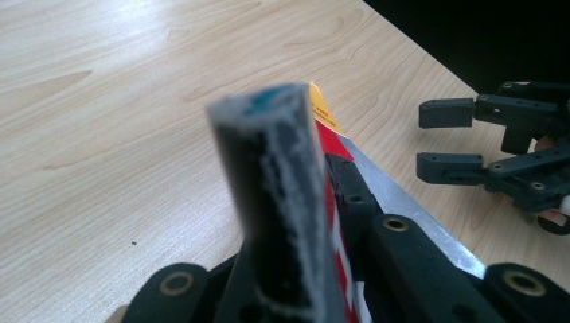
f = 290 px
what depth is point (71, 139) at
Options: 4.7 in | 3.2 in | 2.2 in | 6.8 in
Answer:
6.8 in
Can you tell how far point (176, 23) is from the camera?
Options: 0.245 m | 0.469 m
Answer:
0.245 m
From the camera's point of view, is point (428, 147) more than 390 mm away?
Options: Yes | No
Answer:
No
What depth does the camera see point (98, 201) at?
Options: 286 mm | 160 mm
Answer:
160 mm
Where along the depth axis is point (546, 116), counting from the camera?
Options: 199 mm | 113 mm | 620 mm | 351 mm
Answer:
199 mm
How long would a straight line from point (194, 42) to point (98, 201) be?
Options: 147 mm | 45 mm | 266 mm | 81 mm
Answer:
147 mm
